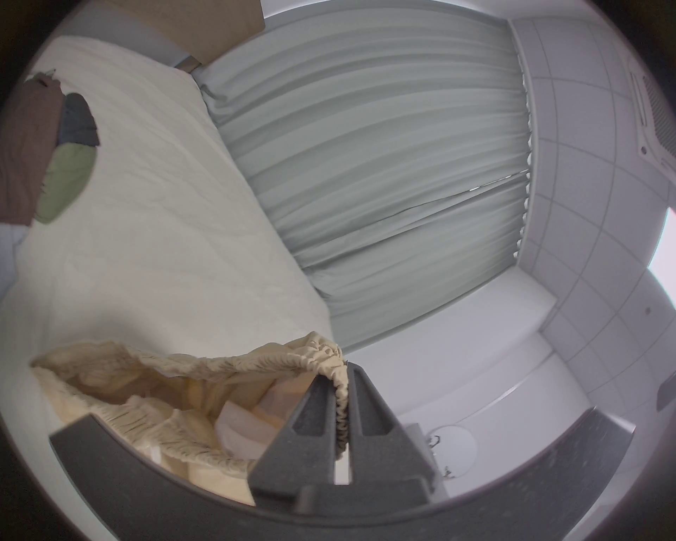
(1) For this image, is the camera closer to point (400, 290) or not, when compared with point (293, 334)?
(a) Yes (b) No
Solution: b
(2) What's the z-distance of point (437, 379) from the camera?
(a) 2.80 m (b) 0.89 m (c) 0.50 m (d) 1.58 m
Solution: d
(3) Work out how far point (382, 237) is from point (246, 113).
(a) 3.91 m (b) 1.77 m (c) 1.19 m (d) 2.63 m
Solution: c
